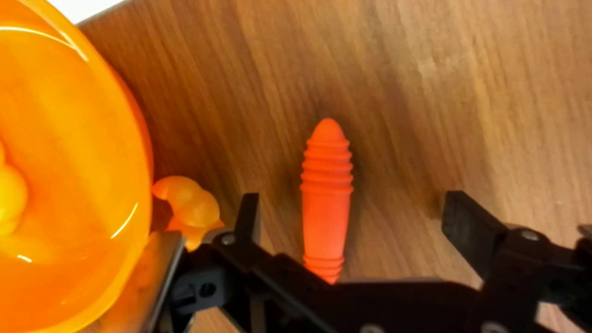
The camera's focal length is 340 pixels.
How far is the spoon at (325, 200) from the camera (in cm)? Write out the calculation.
Physical size ≈ 2.2 cm
Endpoints: (302, 200), (349, 200)
Apparent size = 349 - 302 = 47 px
Distance from the camera = focal length * physical size / apparent size = 340 * 2.2 / 47 = 15.9 cm
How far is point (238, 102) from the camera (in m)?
0.168
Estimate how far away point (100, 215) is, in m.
0.185
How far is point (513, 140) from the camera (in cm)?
16.1
